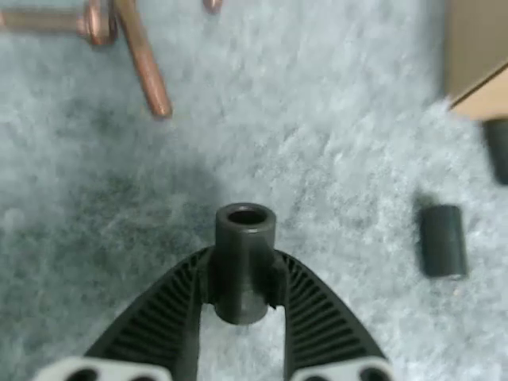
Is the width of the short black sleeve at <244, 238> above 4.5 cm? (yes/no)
No

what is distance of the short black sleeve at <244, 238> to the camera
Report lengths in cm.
10.0 cm

